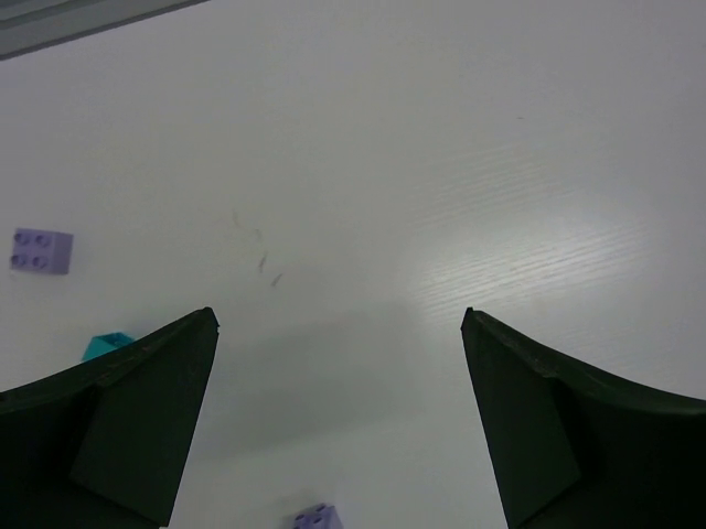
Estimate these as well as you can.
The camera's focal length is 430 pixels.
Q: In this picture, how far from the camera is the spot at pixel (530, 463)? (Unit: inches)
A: 3.7 in from the camera.
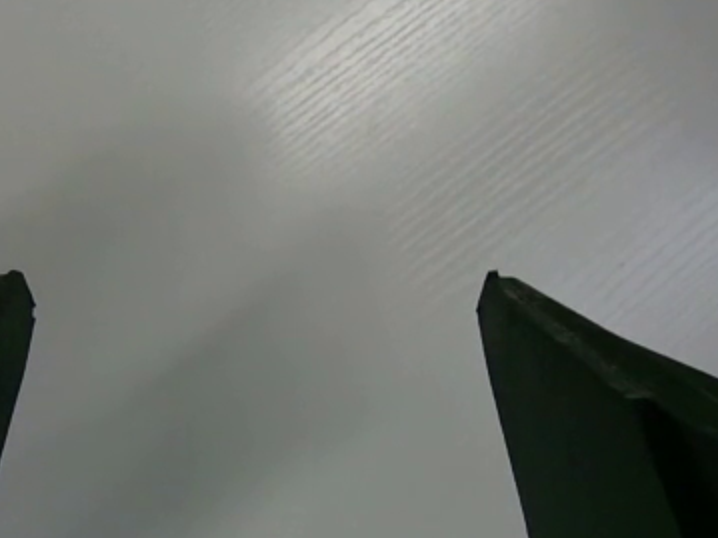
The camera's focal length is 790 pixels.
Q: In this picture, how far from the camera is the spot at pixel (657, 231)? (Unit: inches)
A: 12.4 in from the camera.
